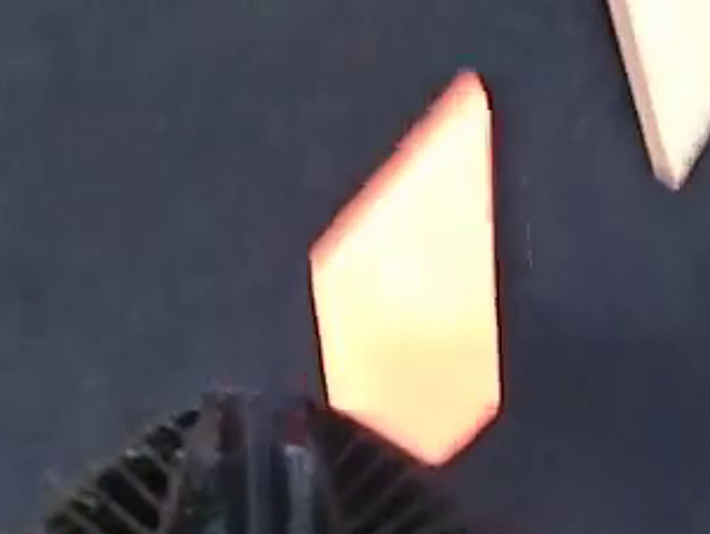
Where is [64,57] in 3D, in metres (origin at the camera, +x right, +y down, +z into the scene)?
(-0.039, -0.028, 0.142)

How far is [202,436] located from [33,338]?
0.051m

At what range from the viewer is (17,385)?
160 mm

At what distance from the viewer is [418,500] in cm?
11.0

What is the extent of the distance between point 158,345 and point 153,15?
0.049 m

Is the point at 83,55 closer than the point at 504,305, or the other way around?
the point at 83,55

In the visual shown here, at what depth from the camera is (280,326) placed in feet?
0.527

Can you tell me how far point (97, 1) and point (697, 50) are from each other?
0.082m

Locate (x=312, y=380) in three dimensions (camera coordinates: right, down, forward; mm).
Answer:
(-7, 18, 165)

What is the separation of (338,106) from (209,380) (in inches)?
1.85

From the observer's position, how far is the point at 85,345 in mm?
159

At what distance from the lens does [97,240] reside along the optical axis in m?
0.153

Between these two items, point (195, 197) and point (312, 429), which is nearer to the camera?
point (312, 429)

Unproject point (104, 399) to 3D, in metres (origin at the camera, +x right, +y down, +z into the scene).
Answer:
(-0.039, 0.020, 0.163)

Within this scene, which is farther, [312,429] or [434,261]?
[434,261]

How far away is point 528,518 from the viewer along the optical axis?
0.179 metres

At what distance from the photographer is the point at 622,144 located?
15.5 cm

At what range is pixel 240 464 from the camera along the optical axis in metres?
0.123

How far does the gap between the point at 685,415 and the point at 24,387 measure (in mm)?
105

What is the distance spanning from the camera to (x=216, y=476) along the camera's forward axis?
0.385 ft

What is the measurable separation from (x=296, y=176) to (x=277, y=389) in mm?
35
